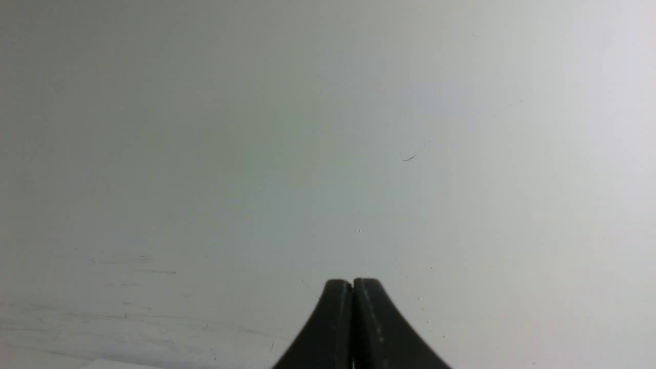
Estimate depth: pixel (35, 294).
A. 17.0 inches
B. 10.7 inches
A. 17.0 inches
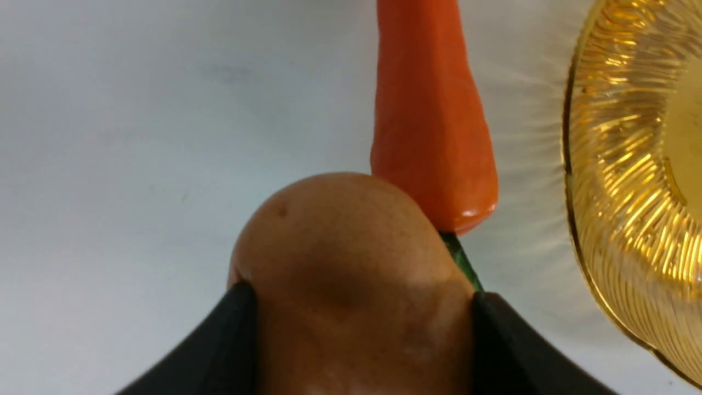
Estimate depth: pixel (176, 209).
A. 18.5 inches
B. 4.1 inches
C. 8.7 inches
C. 8.7 inches
